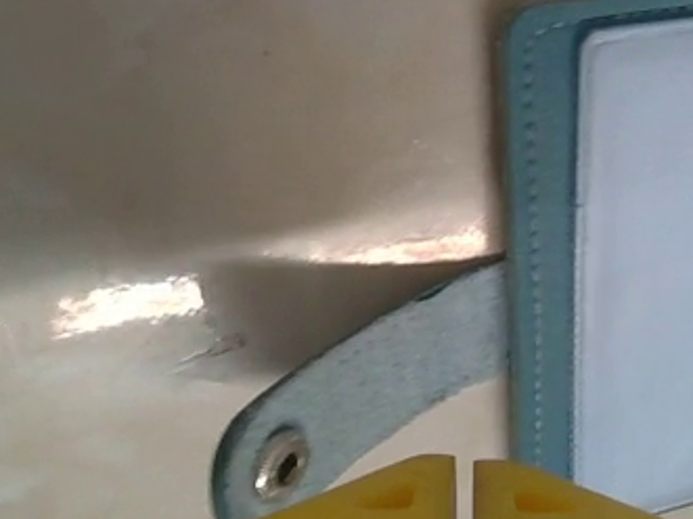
camera to point [137, 122] distance pls 11.3 centimeters.
what's the real distance the metal snap at pixel [281, 465] to point [551, 507] 5.7 centimeters.
Which of point [551, 507] and the metal snap at pixel [281, 465] is the camera farther from? The metal snap at pixel [281, 465].
How far does the camera sit from point [442, 241]? 12.9 centimeters.
how far point [442, 241] from point [147, 492] 6.2 centimeters.
Estimate the distance from the camera to point [147, 492]. 13.9 centimeters.
What's the camera's distance to point [507, 176]? 12.3 centimeters.
Estimate the true distance between point [271, 34] and point [120, 91]. 2.1 centimeters.
